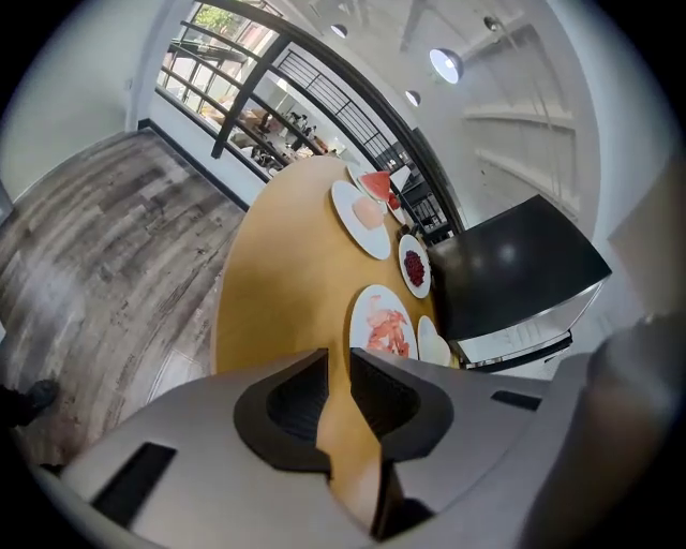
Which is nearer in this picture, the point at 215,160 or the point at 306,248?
the point at 306,248

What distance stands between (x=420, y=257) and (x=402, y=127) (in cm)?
62.2

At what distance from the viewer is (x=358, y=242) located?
0.676 feet

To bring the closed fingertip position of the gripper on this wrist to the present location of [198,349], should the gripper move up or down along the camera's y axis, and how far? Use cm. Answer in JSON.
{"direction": "down", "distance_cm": 26.3}

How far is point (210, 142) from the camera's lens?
71.9 centimetres

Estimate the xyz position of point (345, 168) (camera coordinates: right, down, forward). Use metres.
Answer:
(0.013, -0.217, 0.310)

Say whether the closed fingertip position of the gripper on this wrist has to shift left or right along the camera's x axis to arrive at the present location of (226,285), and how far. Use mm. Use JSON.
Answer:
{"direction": "left", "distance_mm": 75}

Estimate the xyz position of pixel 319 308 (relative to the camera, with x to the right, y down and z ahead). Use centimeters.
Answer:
(-1.6, 3.0, 13.1)

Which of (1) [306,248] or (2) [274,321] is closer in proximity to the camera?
(2) [274,321]

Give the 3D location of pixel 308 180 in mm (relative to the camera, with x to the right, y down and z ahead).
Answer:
(-40, -116, 190)

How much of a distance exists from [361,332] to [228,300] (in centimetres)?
11.2

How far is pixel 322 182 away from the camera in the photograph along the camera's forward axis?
21.3 centimetres

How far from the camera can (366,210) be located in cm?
23.7

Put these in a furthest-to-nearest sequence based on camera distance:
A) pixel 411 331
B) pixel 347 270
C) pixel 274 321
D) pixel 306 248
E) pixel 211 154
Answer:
pixel 211 154 > pixel 411 331 > pixel 347 270 > pixel 306 248 > pixel 274 321

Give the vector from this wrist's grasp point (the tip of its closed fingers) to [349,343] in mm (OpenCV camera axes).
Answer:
(1, 8, 20)

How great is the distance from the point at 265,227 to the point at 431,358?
316 mm

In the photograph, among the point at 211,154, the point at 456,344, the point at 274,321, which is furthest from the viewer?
the point at 211,154

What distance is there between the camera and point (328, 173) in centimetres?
24.2

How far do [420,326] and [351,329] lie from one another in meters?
0.186

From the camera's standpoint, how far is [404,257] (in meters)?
0.328

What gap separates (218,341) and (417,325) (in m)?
0.297

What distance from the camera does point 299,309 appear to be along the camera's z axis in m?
0.117

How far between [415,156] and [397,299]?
29.64 inches

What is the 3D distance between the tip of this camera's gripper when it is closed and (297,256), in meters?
0.082

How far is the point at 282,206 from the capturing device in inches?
5.58

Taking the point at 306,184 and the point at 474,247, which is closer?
the point at 306,184

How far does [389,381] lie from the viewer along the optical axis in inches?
2.60
